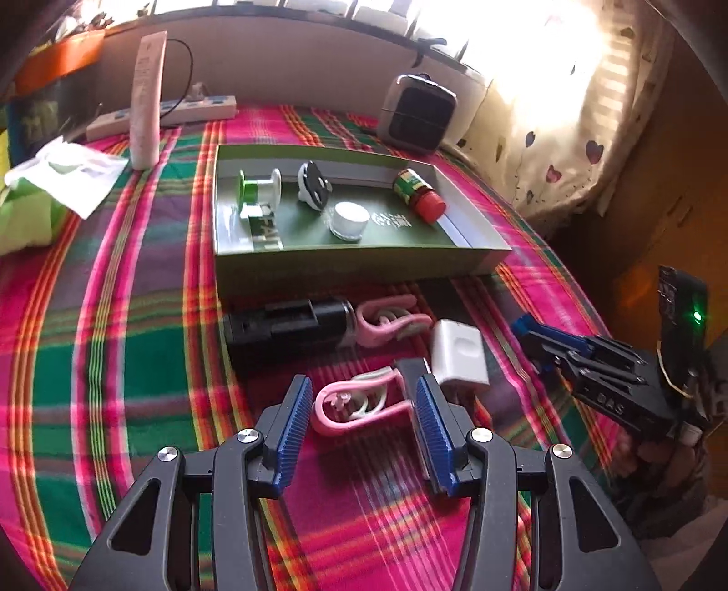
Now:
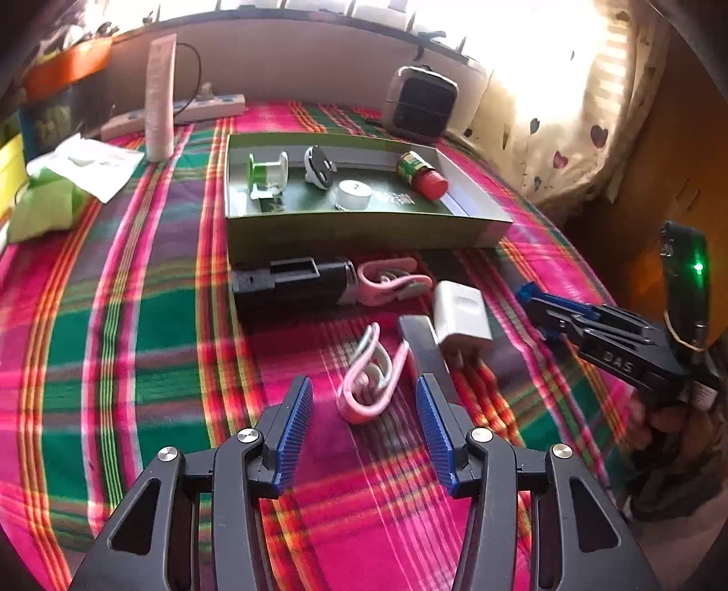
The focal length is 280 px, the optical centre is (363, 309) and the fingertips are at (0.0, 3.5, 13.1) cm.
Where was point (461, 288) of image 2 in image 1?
[460, 328]
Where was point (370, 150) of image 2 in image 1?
[366, 166]
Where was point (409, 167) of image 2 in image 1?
[406, 186]
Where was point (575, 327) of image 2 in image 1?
[570, 365]
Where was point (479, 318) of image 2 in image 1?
[478, 361]
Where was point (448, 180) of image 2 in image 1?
[446, 201]
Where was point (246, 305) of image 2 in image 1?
[240, 353]
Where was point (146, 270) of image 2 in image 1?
[129, 302]
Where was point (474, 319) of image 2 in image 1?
[472, 362]
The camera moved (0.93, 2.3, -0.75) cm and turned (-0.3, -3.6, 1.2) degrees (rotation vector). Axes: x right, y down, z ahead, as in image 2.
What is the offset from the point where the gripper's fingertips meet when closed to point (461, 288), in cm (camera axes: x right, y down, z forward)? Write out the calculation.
Same point in image 1: (460, 328)
Lens distortion: small
Corrected for the turn = (460, 328) rotated by (0.3, 3.6, -1.2) degrees = (481, 325)
Shift in y = 325 - 288 = 37 px
Pixels from centre = 325 - 309 = 16 px
Depth = (focal length * move down - pixels from centre * move ahead) / shift = (280 * 2.3 - 16 * (-0.75)) / 37 = (644 - (-12)) / 37 = 656 / 37 = 17.7 cm
Right of the camera ≈ 6.5 cm
Down from the camera ≈ -1.4 cm
From the fingertips = (right, down, depth) - fingertips = (6.5, -1.4, 17.7) - (0.0, 3.5, 13.1) = (6.5, -4.9, 4.6) cm
Between the fingers? no
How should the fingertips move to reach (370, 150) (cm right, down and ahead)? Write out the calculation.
Same point in image 1: (366, 166)
Lens distortion: too large to triangulate
Depth by eye ≈ 27.2 cm
Right of the camera ≈ 0.7 cm
Down from the camera ≈ -17.4 cm
From the fingertips = (right, down, depth) - fingertips = (0.7, -17.4, 27.2) - (0.0, 3.5, 13.1) = (0.7, -20.9, 14.1) cm
Between the fingers? no
